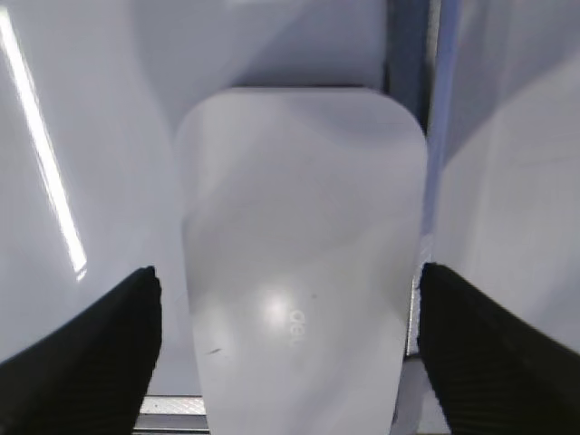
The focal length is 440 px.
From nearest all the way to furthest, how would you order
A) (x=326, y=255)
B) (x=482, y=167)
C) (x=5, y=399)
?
(x=5, y=399) → (x=326, y=255) → (x=482, y=167)

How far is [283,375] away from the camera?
0.141 m

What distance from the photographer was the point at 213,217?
12.1cm

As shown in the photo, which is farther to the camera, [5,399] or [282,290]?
[282,290]

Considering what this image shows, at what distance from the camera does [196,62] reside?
13.5cm

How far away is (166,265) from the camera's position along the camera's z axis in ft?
0.558

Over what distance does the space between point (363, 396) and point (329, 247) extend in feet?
0.187

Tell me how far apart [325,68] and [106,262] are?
0.359ft

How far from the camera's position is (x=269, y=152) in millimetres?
115

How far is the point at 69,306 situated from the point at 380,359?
12.5 centimetres

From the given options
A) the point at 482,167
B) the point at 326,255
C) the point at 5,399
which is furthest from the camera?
the point at 482,167

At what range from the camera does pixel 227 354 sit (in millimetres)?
137

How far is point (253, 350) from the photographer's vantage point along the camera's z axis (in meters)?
0.137

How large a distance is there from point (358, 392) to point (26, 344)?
14.4 cm

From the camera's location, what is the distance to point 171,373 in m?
0.195

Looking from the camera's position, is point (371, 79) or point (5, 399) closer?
point (5, 399)

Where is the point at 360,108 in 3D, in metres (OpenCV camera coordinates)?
(0.017, -0.023, 0.109)

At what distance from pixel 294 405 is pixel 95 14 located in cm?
13.6

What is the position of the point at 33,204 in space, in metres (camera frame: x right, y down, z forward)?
(-0.093, 0.001, 0.161)

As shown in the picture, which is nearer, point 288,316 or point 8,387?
point 8,387

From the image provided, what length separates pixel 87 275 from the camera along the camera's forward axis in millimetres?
174

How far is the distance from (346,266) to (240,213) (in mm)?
33

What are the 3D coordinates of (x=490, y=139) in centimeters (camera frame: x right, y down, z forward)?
(6.4, -2.0, 14.5)
